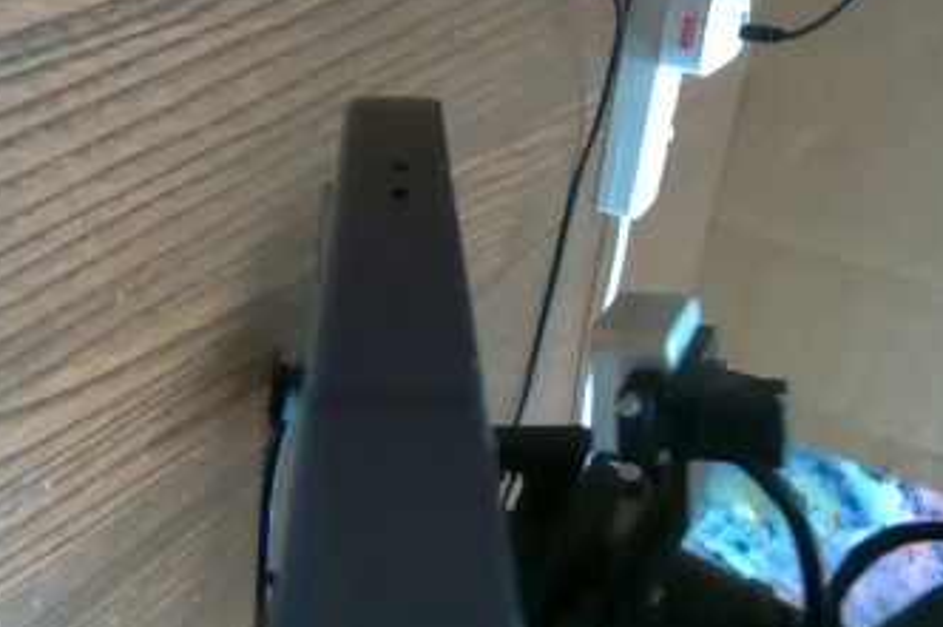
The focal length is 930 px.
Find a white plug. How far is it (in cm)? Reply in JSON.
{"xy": [685, 15], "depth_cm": 49.7}
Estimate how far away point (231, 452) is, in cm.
31.1
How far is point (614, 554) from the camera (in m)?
0.25
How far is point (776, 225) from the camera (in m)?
0.92
